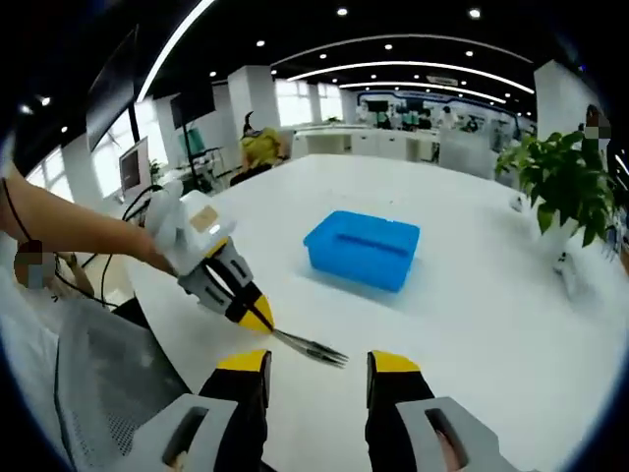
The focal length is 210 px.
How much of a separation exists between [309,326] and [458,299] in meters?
0.23

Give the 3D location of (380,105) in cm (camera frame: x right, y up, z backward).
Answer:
(158.3, 361.2, -407.8)

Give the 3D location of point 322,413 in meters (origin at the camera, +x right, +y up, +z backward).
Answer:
(0.006, -0.168, -0.167)

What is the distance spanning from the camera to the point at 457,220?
0.43 metres

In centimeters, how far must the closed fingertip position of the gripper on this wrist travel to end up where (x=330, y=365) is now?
11.3

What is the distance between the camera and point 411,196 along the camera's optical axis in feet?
1.86

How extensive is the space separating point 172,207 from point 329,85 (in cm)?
710.6

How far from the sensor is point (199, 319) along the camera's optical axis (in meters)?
0.28

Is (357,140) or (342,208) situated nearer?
(342,208)

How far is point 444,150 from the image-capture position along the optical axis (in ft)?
3.98

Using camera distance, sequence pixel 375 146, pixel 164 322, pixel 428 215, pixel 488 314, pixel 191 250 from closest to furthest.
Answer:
pixel 191 250 → pixel 488 314 → pixel 164 322 → pixel 428 215 → pixel 375 146

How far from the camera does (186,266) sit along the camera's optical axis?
0.15 m

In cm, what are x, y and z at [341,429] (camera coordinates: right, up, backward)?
(2.4, -17.8, -15.0)

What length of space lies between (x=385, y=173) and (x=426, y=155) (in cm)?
370.2

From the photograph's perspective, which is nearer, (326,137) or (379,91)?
(326,137)

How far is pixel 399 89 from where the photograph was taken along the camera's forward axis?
4.50 metres

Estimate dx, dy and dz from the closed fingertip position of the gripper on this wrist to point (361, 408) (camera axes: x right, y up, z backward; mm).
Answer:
(41, -101, -41)

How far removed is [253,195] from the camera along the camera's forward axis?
0.70m

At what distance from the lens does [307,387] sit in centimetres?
19.3

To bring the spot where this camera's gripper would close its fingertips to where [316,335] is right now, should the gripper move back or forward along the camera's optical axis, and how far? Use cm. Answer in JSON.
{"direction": "forward", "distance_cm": 12.4}

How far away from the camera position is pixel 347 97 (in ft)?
17.09

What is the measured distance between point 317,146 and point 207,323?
342.2cm

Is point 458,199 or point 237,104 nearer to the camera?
point 458,199

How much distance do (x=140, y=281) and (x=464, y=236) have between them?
77.2 centimetres

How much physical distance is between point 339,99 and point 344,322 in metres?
7.07

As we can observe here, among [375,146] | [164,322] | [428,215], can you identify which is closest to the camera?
[164,322]

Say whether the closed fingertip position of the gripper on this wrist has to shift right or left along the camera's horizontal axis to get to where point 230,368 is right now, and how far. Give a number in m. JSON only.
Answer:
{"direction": "left", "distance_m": 0.041}
